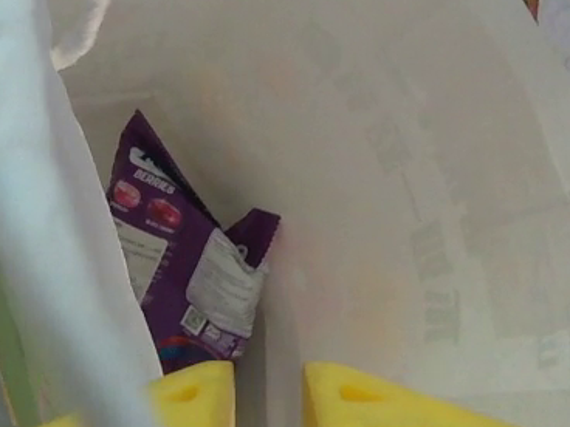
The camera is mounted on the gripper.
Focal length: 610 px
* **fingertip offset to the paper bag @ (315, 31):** right by 19 mm, then up by 15 mm, then forward by 166 mm
